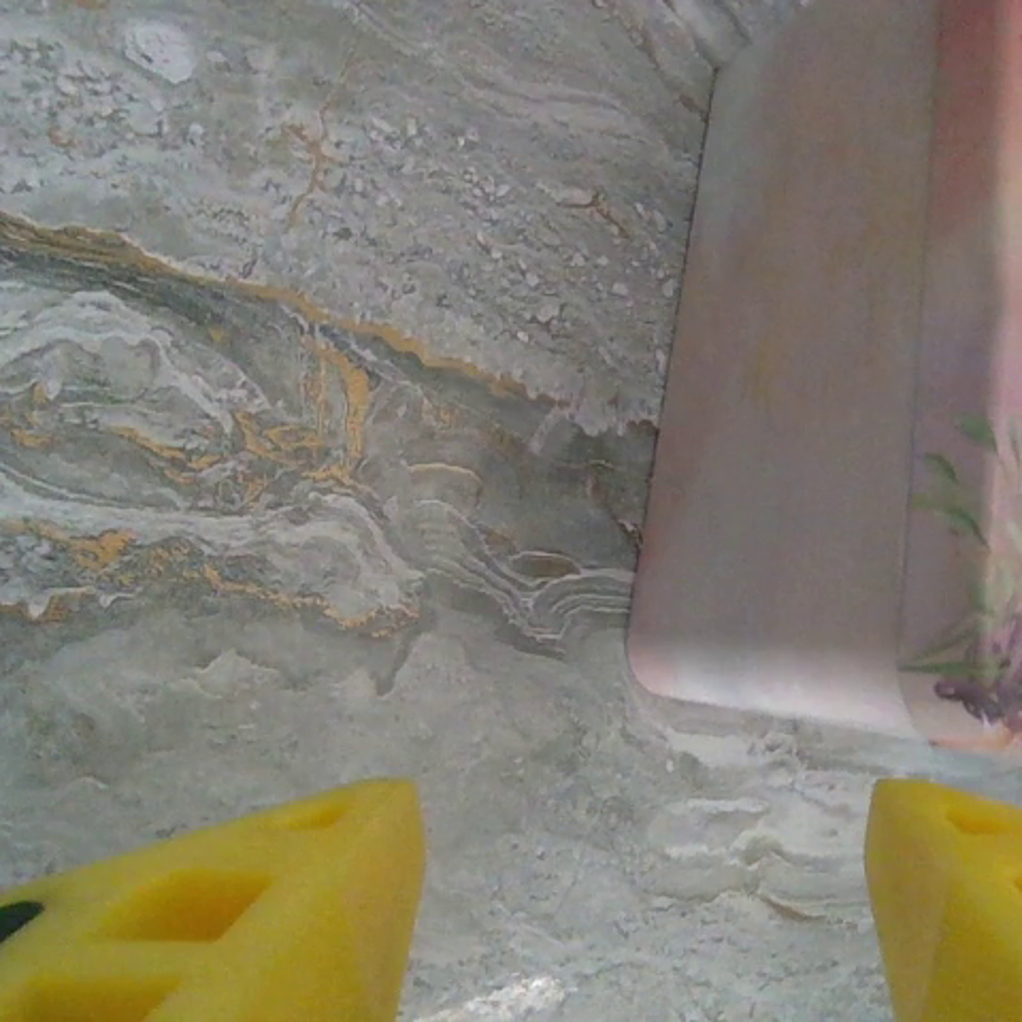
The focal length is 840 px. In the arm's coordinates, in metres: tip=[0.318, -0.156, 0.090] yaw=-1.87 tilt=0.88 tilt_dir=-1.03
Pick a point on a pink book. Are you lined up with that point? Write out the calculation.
Pink book: at (978, 505)
Spot straight below the gripper: (380, 758)
Offset right in the picture ~ 0.058 m
Offset up in the picture ~ 0.041 m
Picture right, in the arm's axes = (cos(yaw), sin(yaw)) = (cos(-1.87), sin(-1.87)) = (-0.295, -0.956)
Picture up, in the arm's axes = (-sin(yaw), cos(yaw)) = (0.956, -0.295)
Move = offset right * picture right + offset up * picture up = 0.058 * (-0.295, -0.956) + 0.041 * (0.956, -0.295) = (0.022, -0.068) m
Target = tip + move = (0.318, -0.156) + (0.022, -0.068) = (0.340, -0.224) m
Length of the move = sqrt(0.022**2 + (-0.068)**2) = 0.071 m
Lined up (within 0.02 m)? 0.071 >= 0.02, so no
